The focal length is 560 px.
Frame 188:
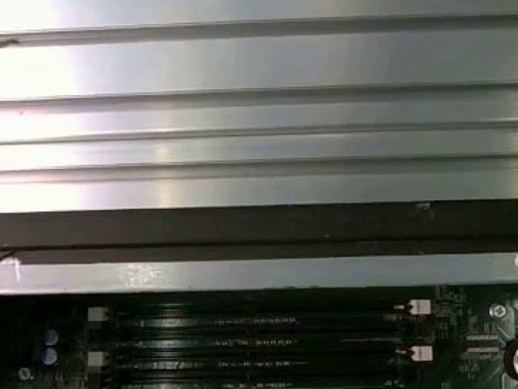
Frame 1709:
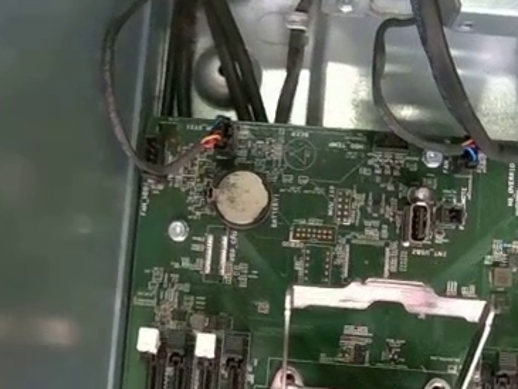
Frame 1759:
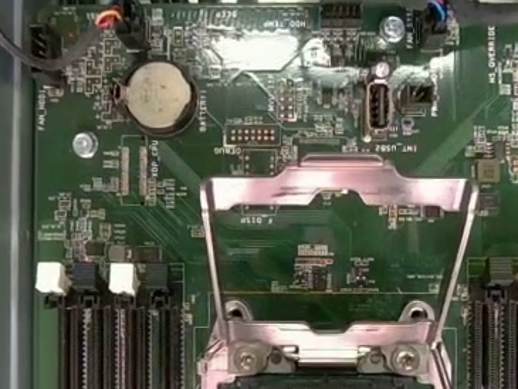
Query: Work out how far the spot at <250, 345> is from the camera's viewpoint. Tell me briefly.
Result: 16.2 cm or so.
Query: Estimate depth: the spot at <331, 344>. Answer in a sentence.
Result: I'd say 15.9 cm.
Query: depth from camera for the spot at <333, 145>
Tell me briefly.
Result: Somewhere near 17.3 cm.
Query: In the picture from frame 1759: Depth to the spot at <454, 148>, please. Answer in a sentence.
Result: It's about 17.0 cm away.
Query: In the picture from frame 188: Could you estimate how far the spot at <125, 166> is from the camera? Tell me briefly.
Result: Close to 31.8 cm.
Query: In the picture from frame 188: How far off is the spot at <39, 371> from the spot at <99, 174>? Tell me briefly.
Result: Just about 10.8 cm.
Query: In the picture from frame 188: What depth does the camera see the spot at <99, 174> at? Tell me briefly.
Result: Looks like 31.9 cm.
